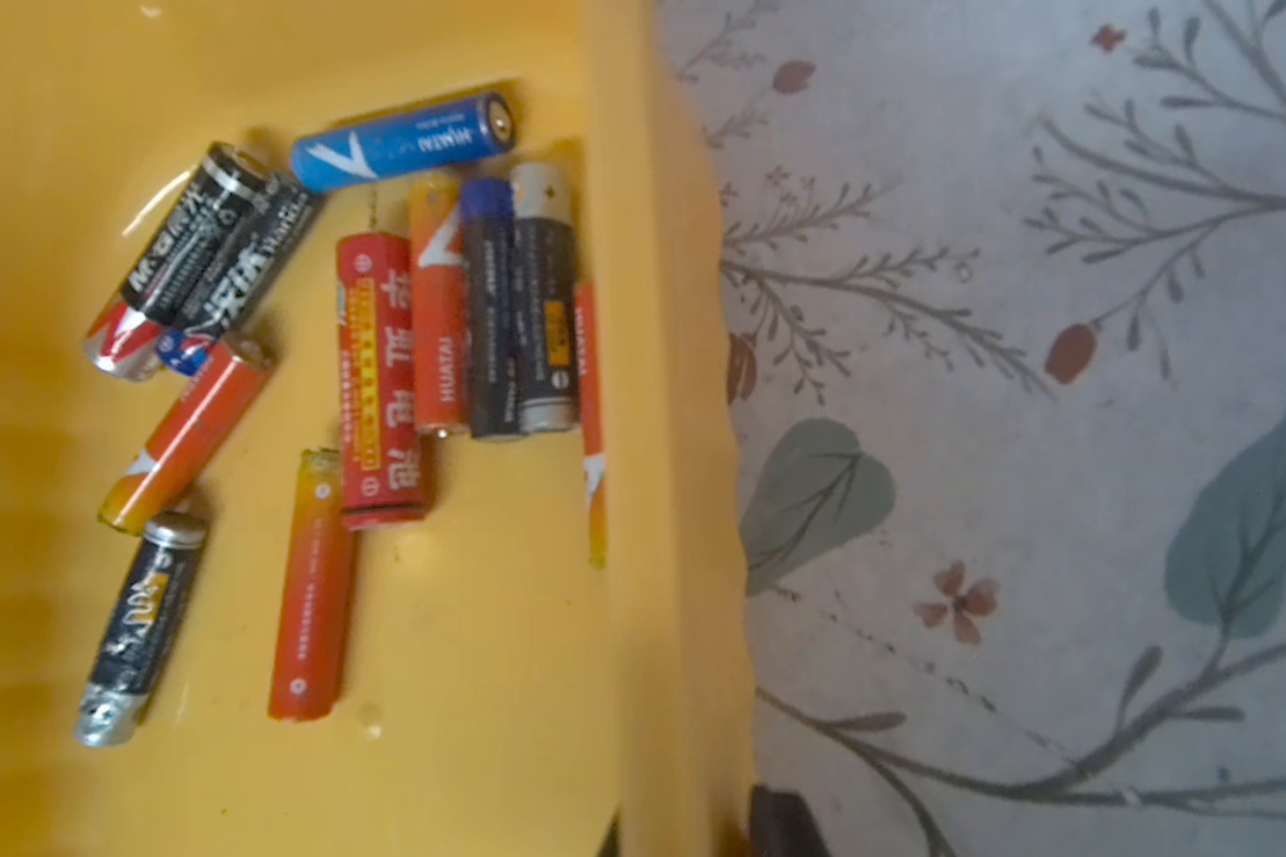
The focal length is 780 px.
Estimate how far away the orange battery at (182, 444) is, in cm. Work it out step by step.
Actual span ≈ 4.3 cm
Edge pixels: (119, 530), (255, 345)
Apparent span = sqrt((255 - 119)^2 + (530 - 345)^2) = 230 px
Depth = focal length * actual span / apparent span = 780 * 4.3 / 230 = 14.6 cm
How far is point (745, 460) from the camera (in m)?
0.128
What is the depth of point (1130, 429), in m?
0.111
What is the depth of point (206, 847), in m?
0.146
